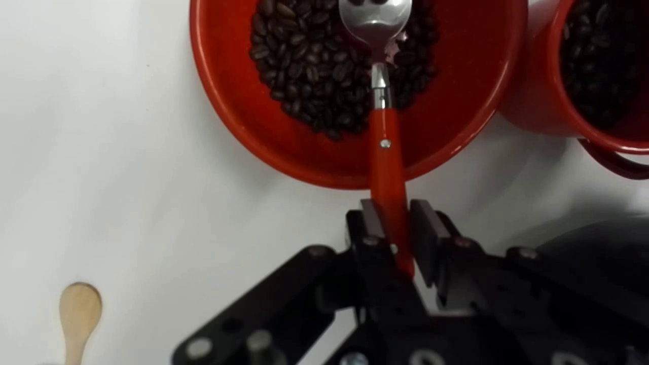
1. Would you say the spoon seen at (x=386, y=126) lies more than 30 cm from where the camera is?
No
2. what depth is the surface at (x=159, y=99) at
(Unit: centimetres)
It's about 24.1 cm away.
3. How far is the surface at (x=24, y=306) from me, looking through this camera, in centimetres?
Roughly 26.8 cm from the viewpoint.
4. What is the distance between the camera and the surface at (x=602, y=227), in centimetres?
22.5 cm.
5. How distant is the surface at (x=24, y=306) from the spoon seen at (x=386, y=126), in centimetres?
approx 28.6 cm
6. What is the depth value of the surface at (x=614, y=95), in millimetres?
Approximately 196 mm.
